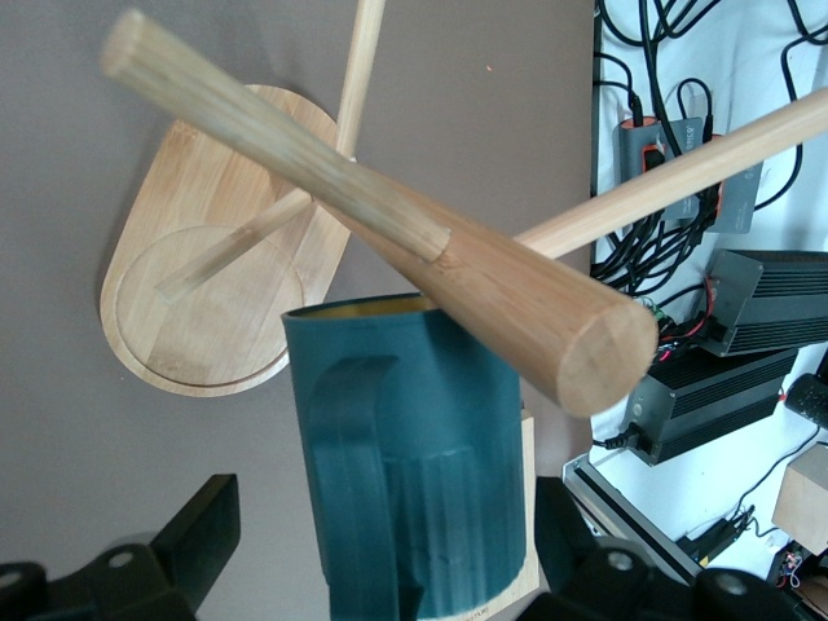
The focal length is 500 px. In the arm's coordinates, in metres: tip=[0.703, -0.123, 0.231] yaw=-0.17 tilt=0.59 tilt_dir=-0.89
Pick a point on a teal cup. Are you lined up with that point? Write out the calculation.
Teal cup: at (409, 408)
Where the gripper would land: (386, 505)
Error right in the image ≈ 0.005 m
Error up in the image ≈ 0.044 m
Image right, in the arm's axes = (cos(yaw), sin(yaw)) = (cos(-0.17), sin(-0.17)) = (0.986, -0.169)
Image up, in the arm's axes = (-sin(yaw), cos(yaw)) = (0.169, 0.986)
Move = error right × image right + error up × image up = 0.005 × (0.986, -0.169) + 0.044 × (0.169, 0.986) = (0.012, 0.043) m
Target = tip + move = (0.703, -0.123) + (0.012, 0.043) = (0.715, -0.080) m
Distance to move = √(0.012² + 0.043²) = 0.045 m
Lined up (within 0.02 m)? 0.045 ≥ 0.02, so no
